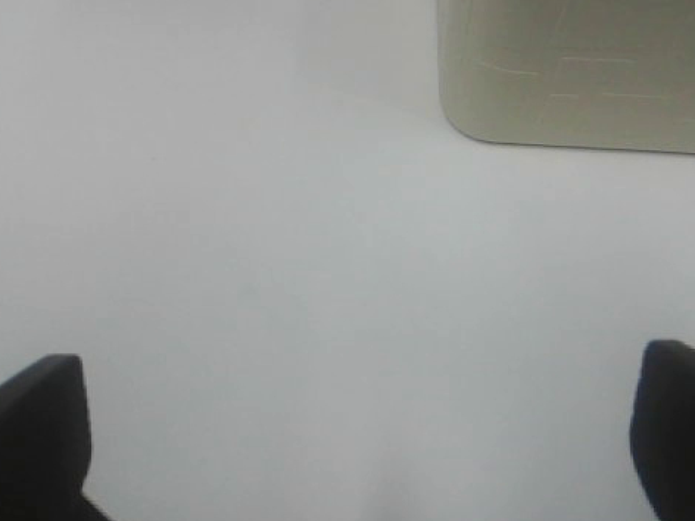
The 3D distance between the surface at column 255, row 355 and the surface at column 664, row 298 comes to 8.2 inches.
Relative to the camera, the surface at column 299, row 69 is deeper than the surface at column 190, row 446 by 4.5 inches.
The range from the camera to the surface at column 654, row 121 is 15.3 inches.
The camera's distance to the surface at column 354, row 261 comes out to 15.1 inches.
